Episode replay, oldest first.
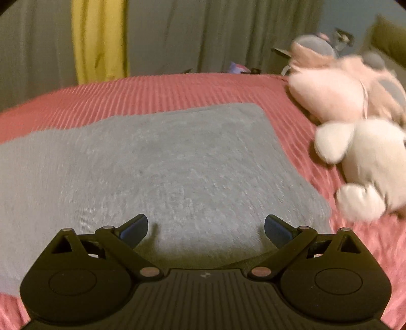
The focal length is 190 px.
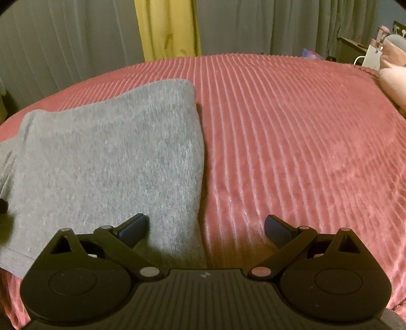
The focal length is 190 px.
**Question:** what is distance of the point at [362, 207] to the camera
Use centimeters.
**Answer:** Around 15.8 centimetres

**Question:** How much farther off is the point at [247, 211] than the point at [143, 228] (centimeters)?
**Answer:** Around 4.2 centimetres

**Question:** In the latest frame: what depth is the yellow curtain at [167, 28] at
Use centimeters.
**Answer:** Around 80.5 centimetres

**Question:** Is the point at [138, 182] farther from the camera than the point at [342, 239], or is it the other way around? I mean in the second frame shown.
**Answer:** The point at [138, 182]

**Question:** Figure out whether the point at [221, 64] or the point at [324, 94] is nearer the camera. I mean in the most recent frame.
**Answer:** The point at [324, 94]

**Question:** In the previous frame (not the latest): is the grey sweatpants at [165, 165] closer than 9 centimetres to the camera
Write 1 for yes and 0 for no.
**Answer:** 0

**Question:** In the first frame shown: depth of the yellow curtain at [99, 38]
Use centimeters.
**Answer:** Around 72.0 centimetres

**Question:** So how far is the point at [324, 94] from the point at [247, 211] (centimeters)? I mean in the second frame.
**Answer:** Around 27.9 centimetres

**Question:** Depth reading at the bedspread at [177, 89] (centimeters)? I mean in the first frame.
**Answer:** Around 37.2 centimetres

